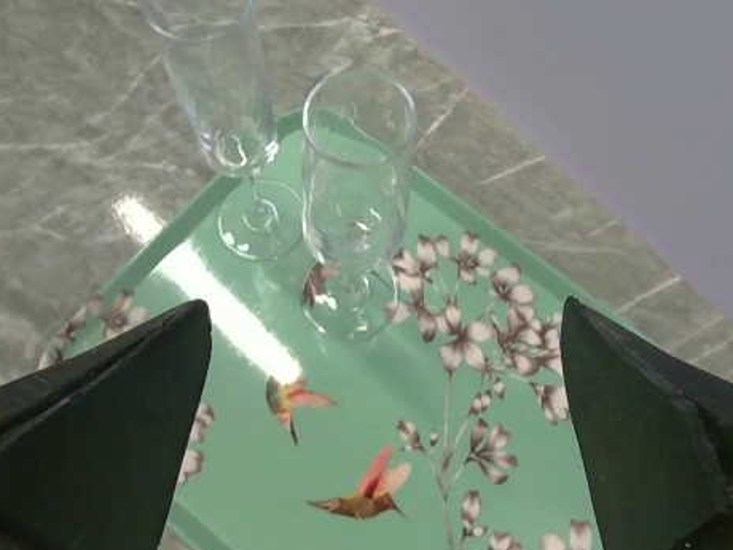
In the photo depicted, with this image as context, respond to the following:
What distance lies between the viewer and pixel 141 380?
0.377ft

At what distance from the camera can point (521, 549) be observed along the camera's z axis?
0.432 meters

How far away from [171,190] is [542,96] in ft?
1.010

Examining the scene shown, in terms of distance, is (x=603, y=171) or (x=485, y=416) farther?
(x=603, y=171)

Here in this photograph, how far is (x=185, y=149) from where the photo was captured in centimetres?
51.7

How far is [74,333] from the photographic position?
1.498ft

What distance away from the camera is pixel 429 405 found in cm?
45.8

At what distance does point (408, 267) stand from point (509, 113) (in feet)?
0.562

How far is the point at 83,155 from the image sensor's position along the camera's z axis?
1.677ft

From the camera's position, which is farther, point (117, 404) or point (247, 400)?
point (247, 400)

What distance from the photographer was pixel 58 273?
481 millimetres

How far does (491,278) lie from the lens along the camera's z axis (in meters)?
0.490

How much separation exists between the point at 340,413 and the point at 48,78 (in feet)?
1.214

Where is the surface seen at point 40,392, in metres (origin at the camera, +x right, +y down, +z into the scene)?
(-0.047, 0.017, 0.093)

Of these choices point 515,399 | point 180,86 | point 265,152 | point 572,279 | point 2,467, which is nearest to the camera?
point 2,467

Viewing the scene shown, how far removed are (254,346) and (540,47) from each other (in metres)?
0.310

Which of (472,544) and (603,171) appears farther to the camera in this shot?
(603,171)

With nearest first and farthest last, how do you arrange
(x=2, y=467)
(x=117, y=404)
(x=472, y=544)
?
(x=2, y=467), (x=117, y=404), (x=472, y=544)

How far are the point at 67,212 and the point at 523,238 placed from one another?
360 mm

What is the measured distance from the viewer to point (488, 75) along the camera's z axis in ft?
1.734

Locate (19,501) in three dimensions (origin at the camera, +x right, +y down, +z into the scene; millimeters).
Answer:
(-43, 28, 81)

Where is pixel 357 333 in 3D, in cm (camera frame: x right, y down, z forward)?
(-0.6, 4.3, 47.1)
